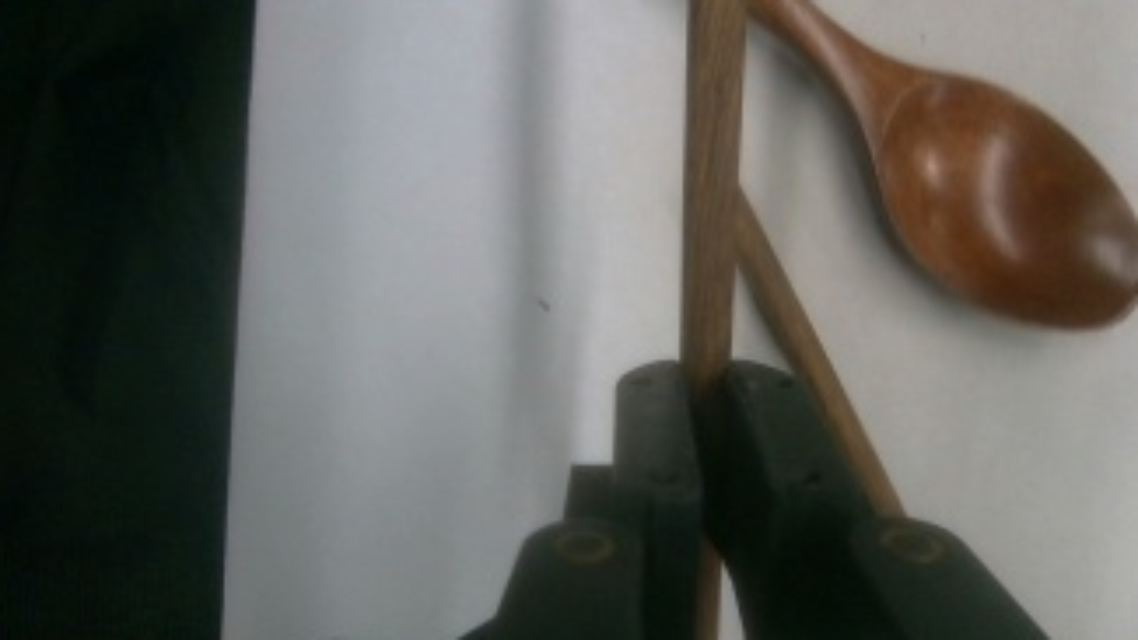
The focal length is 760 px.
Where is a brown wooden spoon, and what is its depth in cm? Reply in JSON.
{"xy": [989, 190], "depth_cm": 14.8}
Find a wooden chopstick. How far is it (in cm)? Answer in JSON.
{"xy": [712, 215], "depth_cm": 8.6}
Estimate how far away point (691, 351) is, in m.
0.09
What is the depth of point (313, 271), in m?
0.14
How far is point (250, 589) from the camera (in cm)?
14.9
